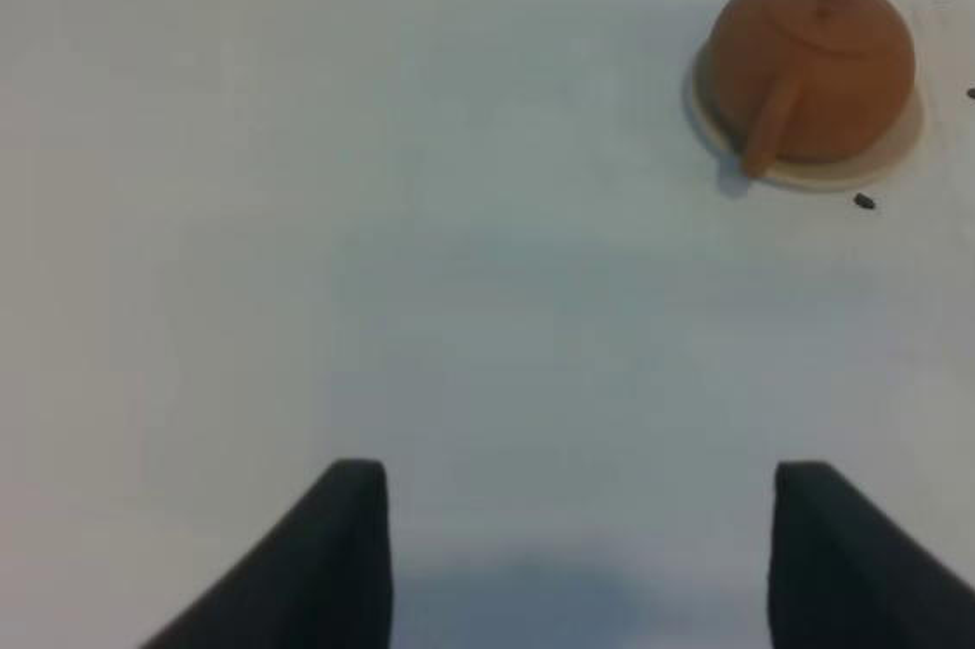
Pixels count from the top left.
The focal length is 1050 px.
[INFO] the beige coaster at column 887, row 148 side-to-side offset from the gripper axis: Right by 14.4 centimeters
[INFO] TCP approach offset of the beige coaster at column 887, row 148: 34.7 centimeters
